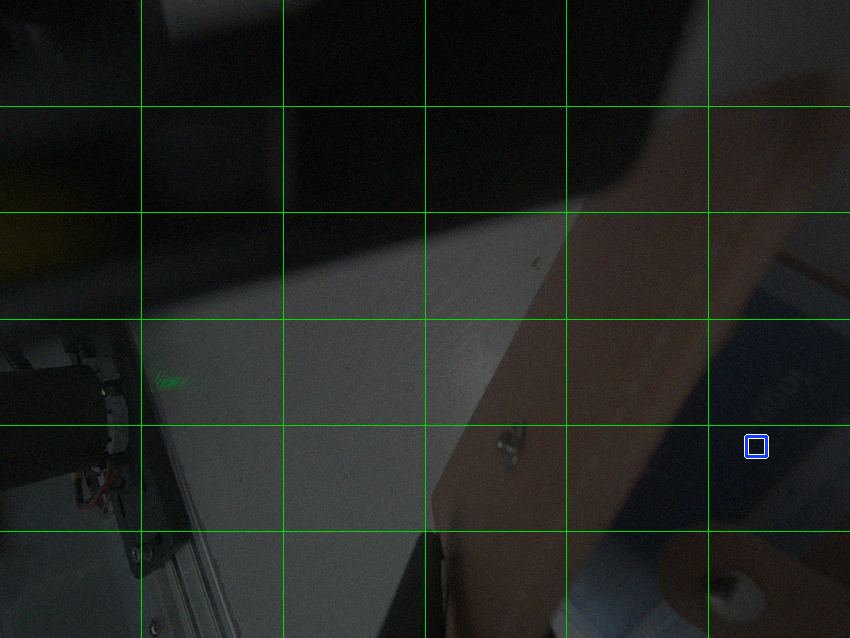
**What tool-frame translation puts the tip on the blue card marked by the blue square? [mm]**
Move the gripper 76mm to the right, 22mm up and 9mm forward.

